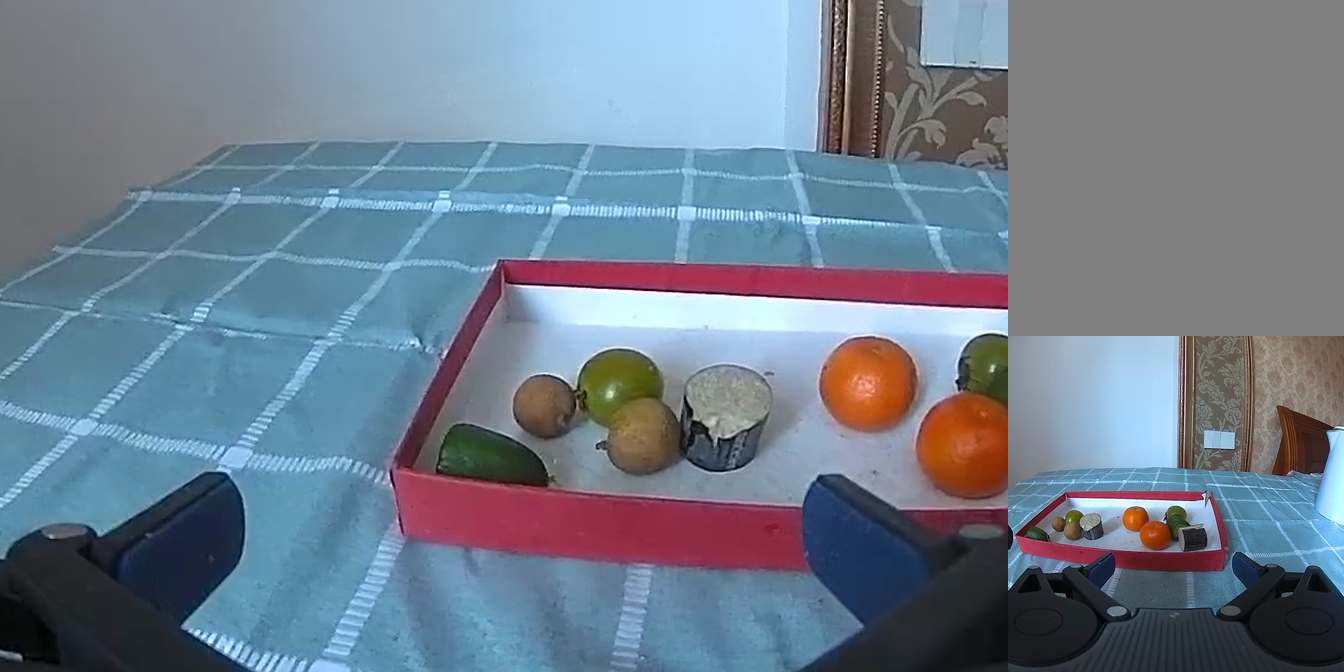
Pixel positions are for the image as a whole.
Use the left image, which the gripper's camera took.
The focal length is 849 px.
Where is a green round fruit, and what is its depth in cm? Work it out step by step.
Position in the image: (620, 383)
Edges: (578, 399), (655, 363)
Apparent size = √((655 - 578)² + (399 - 363)²) = 85 px
Real size ≈ 3.5 cm
Distance from the camera = focal length · real size / apparent size = 849 · 3.5 / 85 = 35.0 cm
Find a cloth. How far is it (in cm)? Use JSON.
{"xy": [150, 351], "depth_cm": 42.9}
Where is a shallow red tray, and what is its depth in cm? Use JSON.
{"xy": [606, 533], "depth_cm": 27.4}
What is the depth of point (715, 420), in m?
0.31
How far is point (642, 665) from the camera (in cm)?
24.0
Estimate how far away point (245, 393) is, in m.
0.39
